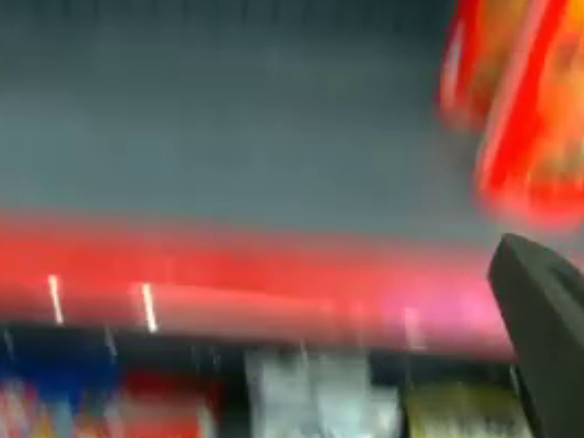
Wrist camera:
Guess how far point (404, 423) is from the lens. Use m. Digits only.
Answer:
0.799
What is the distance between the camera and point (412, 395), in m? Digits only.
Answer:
0.829
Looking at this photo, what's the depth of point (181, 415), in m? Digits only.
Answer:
0.737
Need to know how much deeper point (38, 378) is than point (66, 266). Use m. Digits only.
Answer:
0.389
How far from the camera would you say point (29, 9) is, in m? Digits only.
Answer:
0.579
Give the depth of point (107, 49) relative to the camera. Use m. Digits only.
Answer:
0.547
